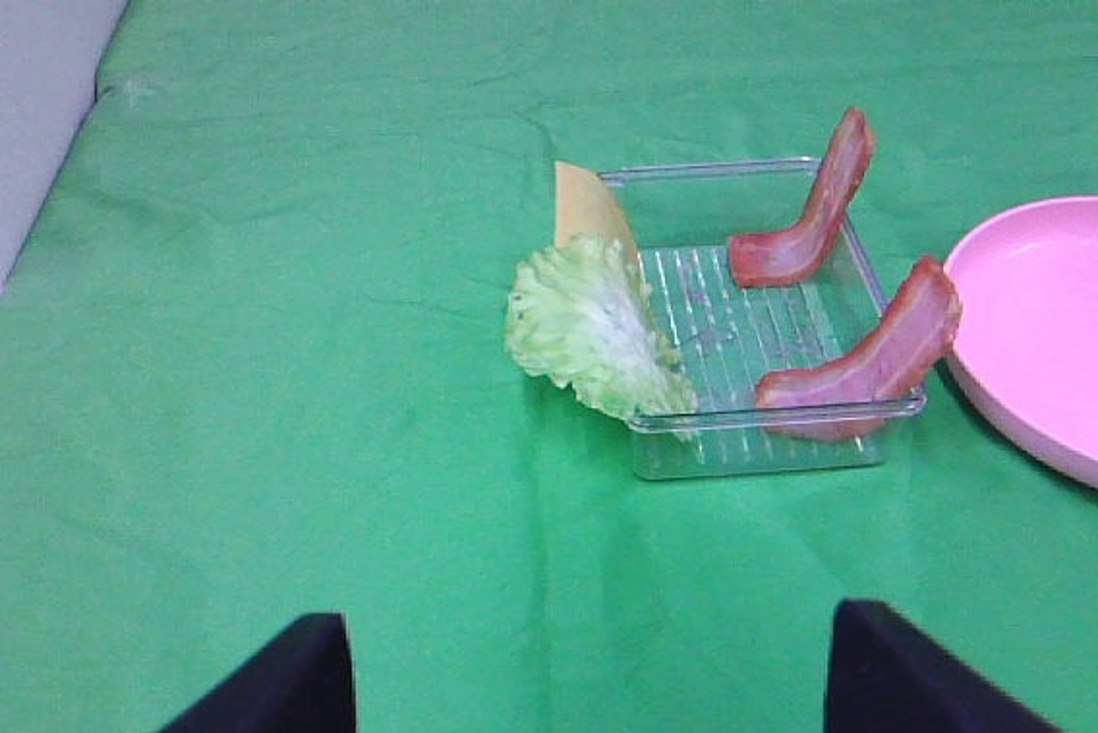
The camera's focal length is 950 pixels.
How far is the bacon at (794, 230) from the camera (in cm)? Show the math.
Actual size: about 10.2 cm
Edge pixels: (745, 285), (874, 141)
Apparent size = sqrt((874 - 745)^2 + (285 - 141)^2) = 193 px
Depth = focal length * actual size / apparent size = 950 * 10.2 / 193 = 50.2 cm
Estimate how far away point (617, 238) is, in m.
0.492
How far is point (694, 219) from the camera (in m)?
0.563
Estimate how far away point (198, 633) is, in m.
0.399
